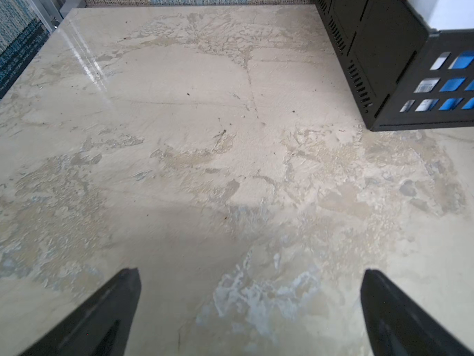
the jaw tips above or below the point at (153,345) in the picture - above
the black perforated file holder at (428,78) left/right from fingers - right 5.2 in
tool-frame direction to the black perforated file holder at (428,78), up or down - up
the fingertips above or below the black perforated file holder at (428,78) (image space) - below
